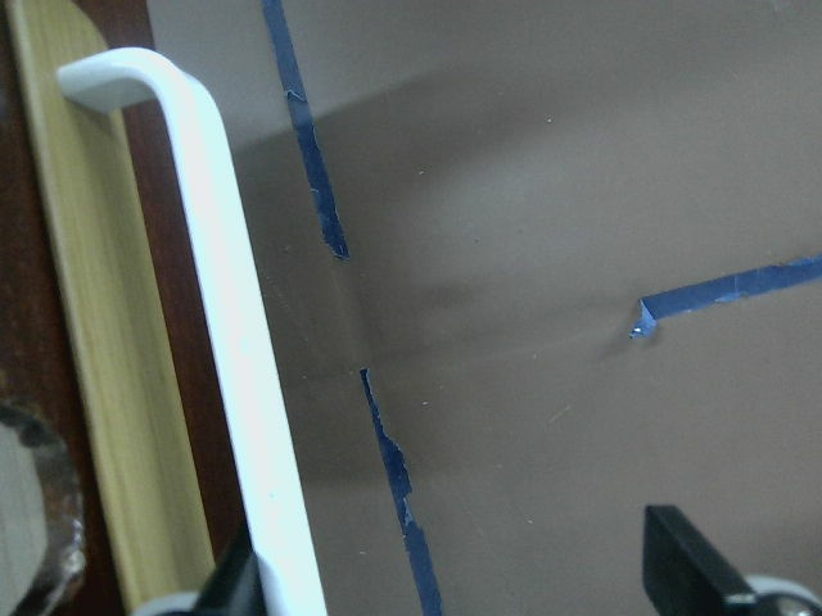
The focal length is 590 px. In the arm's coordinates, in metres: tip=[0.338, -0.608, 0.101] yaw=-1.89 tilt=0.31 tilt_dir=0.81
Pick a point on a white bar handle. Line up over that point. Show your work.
White bar handle: at (112, 80)
Going straight down, the gripper lands at: (507, 449)
Gap right in the image ≈ -0.075 m
Gap up in the image ≈ 0.116 m
Image right, in the arm's axes = (cos(yaw), sin(yaw)) = (cos(-1.89), sin(-1.89)) = (-0.314, -0.949)
Image up, in the arm's axes = (-sin(yaw), cos(yaw)) = (0.949, -0.314)
Move = gap right · image right + gap up · image up = -0.075 · (-0.314, -0.949) + 0.116 · (0.949, -0.314) = (0.134, 0.035) m
Target = tip + move = (0.338, -0.608) + (0.134, 0.035) = (0.472, -0.573) m
Length of the move = √(0.134² + 0.035²) = 0.138 m
Lined up before the move (within 0.02 m)? 0.138 ≥ 0.02, so no
